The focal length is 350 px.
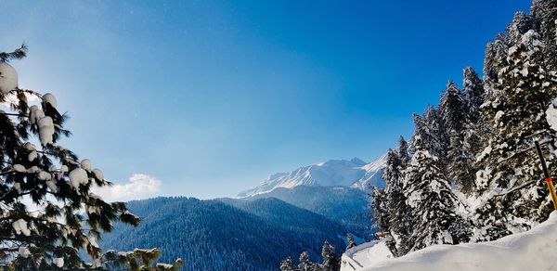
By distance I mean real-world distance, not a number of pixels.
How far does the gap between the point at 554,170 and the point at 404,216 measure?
2792 cm

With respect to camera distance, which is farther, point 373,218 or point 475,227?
point 373,218

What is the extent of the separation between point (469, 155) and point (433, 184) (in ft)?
105

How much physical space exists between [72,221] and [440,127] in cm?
7784

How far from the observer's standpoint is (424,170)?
24484 mm

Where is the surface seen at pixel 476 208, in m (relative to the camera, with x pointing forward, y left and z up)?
(12.95, -7.29, -2.68)

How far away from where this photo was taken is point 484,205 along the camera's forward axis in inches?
503

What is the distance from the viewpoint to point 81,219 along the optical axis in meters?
5.97

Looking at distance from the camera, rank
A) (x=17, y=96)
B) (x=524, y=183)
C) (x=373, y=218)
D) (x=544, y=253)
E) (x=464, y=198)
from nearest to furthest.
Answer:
(x=17, y=96), (x=544, y=253), (x=524, y=183), (x=464, y=198), (x=373, y=218)

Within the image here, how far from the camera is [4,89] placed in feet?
13.1

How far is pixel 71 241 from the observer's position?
5.94m

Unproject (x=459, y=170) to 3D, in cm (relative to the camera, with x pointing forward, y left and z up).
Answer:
(4850, -2500, -480)

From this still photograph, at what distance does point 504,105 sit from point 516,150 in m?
1.72

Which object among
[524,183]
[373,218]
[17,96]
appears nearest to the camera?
[17,96]

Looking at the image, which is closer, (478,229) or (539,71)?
(539,71)

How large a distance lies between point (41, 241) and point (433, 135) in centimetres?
7247

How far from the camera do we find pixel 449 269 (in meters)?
5.91

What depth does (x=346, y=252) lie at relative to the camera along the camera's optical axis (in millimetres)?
64125

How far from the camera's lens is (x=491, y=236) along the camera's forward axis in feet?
46.8

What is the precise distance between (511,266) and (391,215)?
3662 cm

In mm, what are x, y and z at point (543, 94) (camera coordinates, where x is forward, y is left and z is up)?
(11734, -8834, 1377)

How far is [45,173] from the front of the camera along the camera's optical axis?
4887 millimetres

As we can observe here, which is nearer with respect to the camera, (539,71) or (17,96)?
(17,96)
